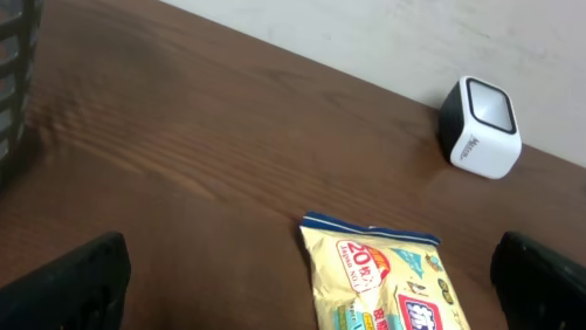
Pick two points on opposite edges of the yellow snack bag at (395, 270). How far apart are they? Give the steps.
Real size ≈ 10.3 cm
Opposite edges: (311, 270), (445, 270)
Size in the image = 445 − 311 = 134 px
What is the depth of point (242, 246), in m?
0.288
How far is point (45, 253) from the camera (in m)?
0.231
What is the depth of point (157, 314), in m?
0.227
